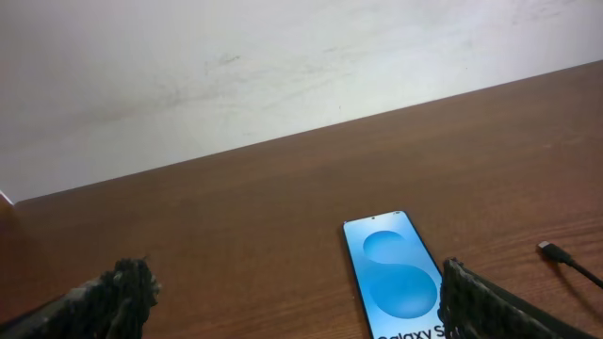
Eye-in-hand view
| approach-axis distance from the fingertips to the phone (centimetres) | 14.0 |
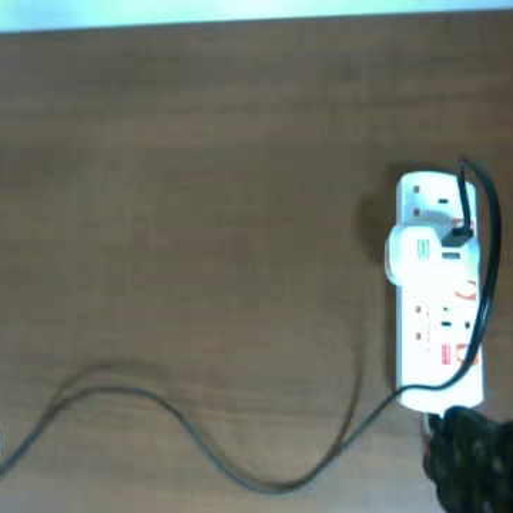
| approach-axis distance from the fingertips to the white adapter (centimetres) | 25.8 |
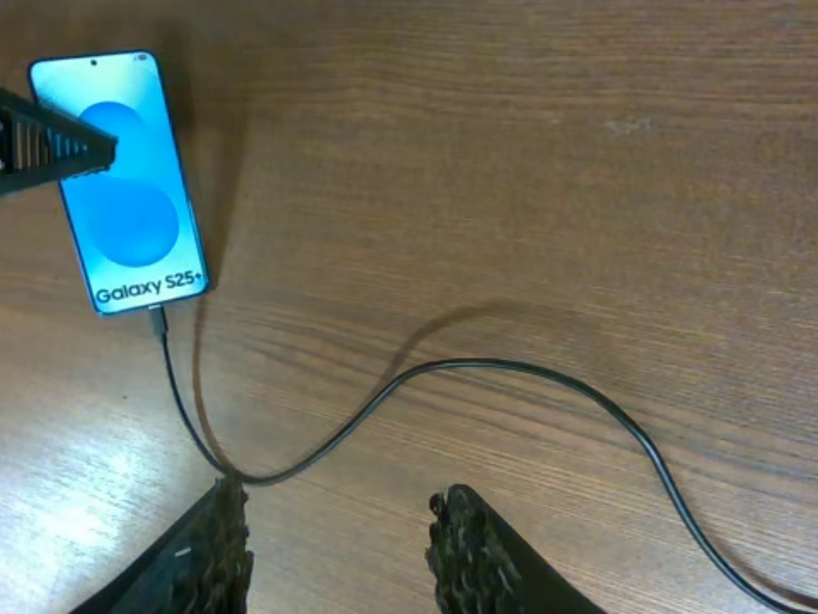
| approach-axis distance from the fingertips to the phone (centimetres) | 27.4 |
